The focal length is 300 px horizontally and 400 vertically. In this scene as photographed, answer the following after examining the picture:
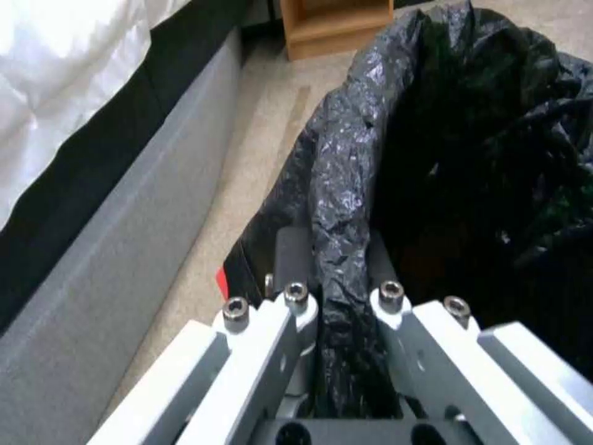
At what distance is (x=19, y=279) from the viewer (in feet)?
1.12

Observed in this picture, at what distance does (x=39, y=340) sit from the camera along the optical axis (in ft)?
1.15

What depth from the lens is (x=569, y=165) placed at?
0.17 m

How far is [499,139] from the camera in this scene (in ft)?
0.58

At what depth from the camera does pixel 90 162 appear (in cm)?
43.2

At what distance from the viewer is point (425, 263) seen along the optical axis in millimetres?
213

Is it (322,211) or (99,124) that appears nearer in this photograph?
(322,211)

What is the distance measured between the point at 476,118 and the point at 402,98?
58 mm

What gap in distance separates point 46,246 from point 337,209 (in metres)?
0.42

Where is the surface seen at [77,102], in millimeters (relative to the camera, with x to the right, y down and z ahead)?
(-274, -113, 374)

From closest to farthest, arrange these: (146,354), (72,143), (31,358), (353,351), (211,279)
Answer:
1. (353,351)
2. (31,358)
3. (72,143)
4. (146,354)
5. (211,279)

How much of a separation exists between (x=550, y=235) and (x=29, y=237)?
498mm

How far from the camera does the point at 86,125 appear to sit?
0.42m

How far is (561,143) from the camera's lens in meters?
0.16

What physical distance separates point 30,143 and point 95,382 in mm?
253

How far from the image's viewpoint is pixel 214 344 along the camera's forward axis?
81mm

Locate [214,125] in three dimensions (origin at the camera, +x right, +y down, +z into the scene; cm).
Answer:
(-20.2, -18.1, 74.5)

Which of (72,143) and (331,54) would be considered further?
(331,54)

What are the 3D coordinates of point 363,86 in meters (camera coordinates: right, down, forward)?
(0.028, -0.042, 0.123)

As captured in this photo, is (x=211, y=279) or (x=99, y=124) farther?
(x=211, y=279)

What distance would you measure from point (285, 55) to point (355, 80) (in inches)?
47.16

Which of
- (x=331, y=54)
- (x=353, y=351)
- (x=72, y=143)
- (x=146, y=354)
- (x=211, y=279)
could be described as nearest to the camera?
(x=353, y=351)

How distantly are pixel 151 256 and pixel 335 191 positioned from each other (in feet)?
1.60
